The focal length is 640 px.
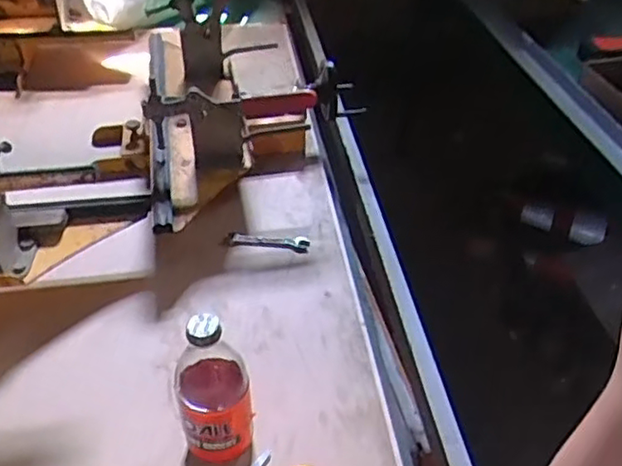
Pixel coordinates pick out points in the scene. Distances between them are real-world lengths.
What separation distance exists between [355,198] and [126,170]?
0.357 metres

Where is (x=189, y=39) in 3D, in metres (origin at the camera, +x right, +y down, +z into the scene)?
(-0.206, -0.328, 1.078)

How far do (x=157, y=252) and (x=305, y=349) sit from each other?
0.734 ft

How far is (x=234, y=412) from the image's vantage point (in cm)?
56.7

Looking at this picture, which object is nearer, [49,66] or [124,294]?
[124,294]

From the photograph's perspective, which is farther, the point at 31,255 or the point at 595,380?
the point at 595,380

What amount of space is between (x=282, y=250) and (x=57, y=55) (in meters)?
0.690

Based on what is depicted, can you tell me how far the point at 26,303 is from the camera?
772 mm

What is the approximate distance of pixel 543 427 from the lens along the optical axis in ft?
7.340

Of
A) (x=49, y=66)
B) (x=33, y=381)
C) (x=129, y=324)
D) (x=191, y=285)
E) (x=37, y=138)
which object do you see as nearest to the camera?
(x=33, y=381)

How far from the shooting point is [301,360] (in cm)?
72.4

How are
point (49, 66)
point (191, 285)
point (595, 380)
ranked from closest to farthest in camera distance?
point (191, 285) → point (49, 66) → point (595, 380)

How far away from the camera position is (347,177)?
1.005 m

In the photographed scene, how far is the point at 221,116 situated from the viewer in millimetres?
861

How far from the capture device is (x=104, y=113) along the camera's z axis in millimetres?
1101

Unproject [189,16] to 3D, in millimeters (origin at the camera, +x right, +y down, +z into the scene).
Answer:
(-197, -352, 1034)

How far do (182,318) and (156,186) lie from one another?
7.64 inches

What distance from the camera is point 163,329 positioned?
2.457 ft

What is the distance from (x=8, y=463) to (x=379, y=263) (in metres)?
0.487

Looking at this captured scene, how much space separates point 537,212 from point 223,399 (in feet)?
7.003

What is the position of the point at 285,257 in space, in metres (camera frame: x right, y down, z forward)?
(-0.034, 0.033, 0.848)

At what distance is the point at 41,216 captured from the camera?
0.784 metres

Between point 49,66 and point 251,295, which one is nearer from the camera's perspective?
point 251,295
